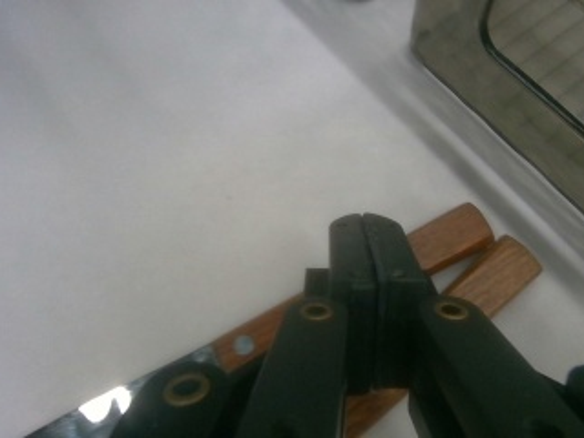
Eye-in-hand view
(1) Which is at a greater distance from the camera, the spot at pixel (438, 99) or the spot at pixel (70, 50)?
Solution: The spot at pixel (70, 50)
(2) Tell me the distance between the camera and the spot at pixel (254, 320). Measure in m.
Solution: 0.129 m
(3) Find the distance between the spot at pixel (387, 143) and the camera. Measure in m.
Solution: 0.153 m
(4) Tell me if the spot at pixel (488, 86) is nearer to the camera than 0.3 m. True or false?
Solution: True
